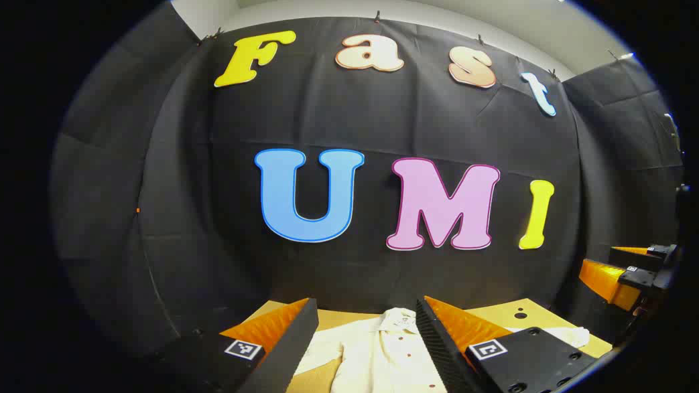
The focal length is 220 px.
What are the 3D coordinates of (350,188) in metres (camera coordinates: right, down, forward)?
(0.002, -0.026, 0.616)

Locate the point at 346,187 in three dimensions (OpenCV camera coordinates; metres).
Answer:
(-0.008, -0.031, 0.616)

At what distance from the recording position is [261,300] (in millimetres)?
725

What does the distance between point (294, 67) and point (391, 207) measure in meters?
0.657

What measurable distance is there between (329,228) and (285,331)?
544 mm

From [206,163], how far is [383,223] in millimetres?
660

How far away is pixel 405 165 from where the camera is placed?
0.595 meters

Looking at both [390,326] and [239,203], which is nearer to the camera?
[390,326]

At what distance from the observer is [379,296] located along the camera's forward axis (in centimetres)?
67.2

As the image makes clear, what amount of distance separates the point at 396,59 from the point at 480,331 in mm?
843

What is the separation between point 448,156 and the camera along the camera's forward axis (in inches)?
22.97

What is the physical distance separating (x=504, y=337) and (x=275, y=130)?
2.354 ft

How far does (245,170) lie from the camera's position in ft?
2.110

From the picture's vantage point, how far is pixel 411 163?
1.946 feet

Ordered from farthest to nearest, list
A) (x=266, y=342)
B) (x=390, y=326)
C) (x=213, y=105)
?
(x=213, y=105)
(x=390, y=326)
(x=266, y=342)

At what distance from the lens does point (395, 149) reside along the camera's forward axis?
0.599 metres

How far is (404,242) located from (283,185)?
41.2 centimetres

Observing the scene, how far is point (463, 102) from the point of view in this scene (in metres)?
0.590

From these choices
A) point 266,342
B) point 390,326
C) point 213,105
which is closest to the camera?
point 266,342

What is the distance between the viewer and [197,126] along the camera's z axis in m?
0.631

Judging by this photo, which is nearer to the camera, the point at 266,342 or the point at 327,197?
the point at 266,342

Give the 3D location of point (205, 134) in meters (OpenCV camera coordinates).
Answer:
(-0.543, -0.261, 0.638)

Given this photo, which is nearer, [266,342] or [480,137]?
[266,342]
